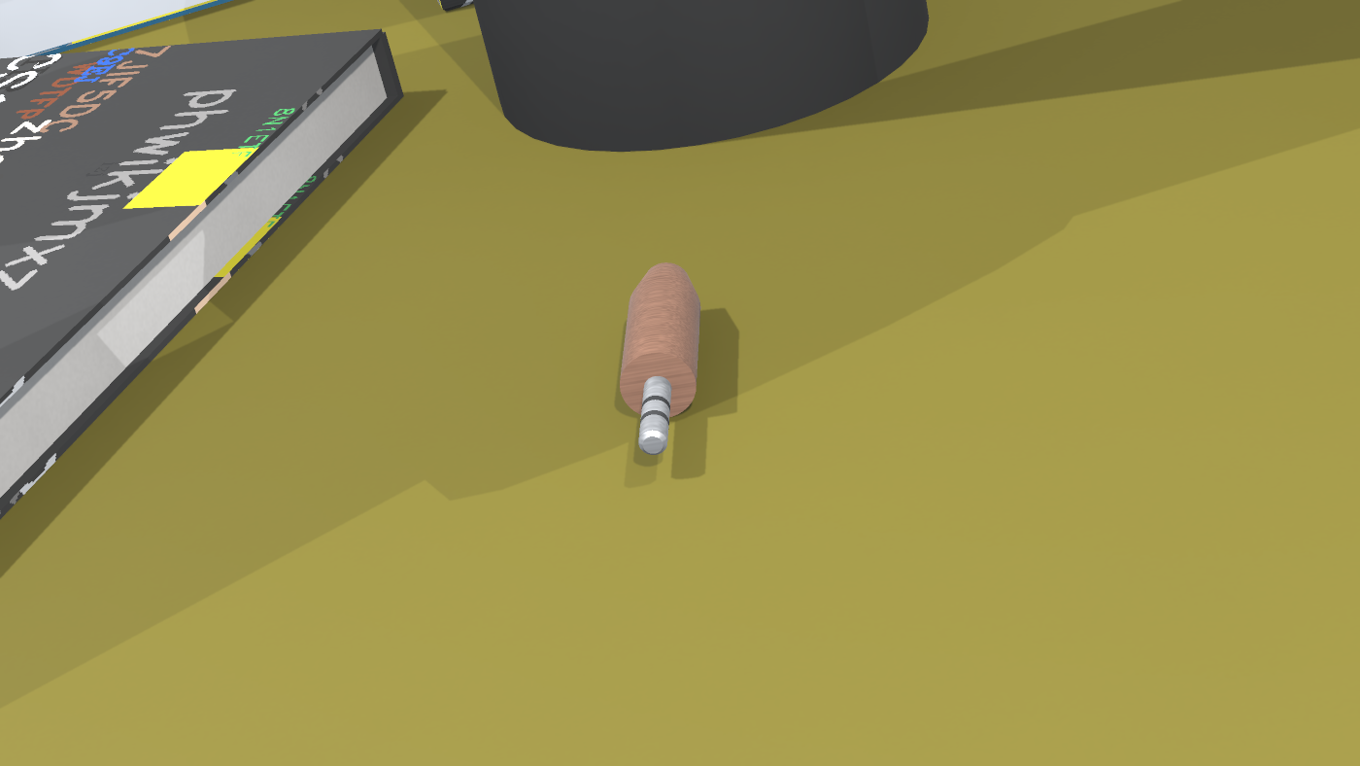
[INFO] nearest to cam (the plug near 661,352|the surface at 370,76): the plug near 661,352
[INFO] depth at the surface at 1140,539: 235 mm
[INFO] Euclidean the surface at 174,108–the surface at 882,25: 121 mm
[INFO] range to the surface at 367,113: 386 mm
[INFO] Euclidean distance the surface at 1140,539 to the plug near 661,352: 67 mm
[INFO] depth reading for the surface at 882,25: 354 mm
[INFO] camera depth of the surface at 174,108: 374 mm
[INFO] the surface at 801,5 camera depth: 342 mm
